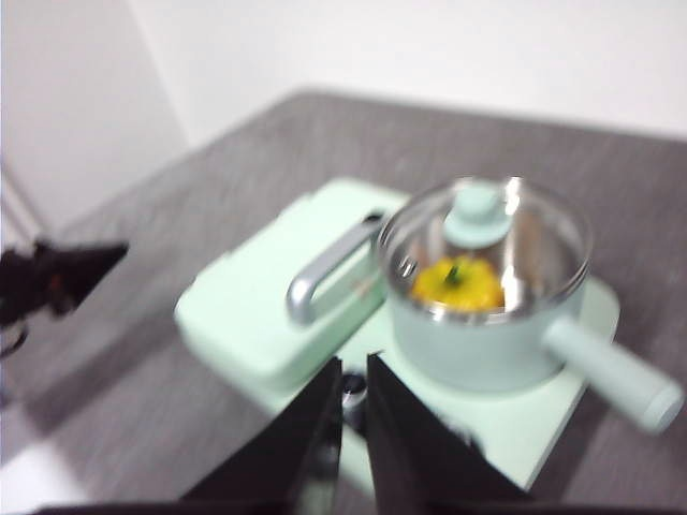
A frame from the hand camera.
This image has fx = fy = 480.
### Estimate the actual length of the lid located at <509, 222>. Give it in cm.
15.3 cm.

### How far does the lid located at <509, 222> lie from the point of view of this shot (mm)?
Its depth is about 352 mm.

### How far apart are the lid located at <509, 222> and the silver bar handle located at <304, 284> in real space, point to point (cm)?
Roughly 17.1 cm in a straight line.

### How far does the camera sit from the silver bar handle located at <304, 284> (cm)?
40.6 cm or so.

